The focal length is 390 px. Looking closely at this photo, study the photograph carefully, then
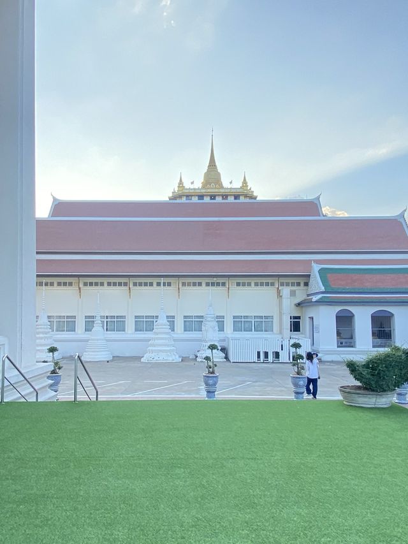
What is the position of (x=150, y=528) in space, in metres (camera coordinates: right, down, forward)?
(-0.35, 1.70, 2.56)

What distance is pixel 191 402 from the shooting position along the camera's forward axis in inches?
253

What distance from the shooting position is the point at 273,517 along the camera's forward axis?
8.96 feet

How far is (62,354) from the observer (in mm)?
20250

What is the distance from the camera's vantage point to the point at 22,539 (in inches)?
95.7

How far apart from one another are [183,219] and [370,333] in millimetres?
12217

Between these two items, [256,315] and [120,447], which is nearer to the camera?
[120,447]

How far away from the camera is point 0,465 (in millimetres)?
3541

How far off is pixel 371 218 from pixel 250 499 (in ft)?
75.5

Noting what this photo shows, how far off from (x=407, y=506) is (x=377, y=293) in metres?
16.8

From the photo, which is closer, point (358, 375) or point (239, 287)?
point (358, 375)

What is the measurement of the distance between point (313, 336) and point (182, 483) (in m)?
16.8

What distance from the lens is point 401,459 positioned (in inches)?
154

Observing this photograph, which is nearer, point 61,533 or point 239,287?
point 61,533

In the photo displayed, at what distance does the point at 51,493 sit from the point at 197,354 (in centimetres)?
1640

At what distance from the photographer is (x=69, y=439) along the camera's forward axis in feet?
14.0

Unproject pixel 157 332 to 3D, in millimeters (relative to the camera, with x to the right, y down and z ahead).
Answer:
(-2261, 2922, 18656)

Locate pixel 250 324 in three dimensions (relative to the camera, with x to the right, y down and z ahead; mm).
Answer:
(2539, 2867, 20953)

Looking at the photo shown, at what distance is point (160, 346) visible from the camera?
18453mm

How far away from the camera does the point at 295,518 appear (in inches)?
107

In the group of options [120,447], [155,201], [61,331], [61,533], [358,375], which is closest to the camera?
[61,533]

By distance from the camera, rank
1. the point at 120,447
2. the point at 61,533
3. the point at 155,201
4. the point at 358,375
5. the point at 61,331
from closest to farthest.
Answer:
the point at 61,533 → the point at 120,447 → the point at 358,375 → the point at 61,331 → the point at 155,201

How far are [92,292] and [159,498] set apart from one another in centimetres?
1883
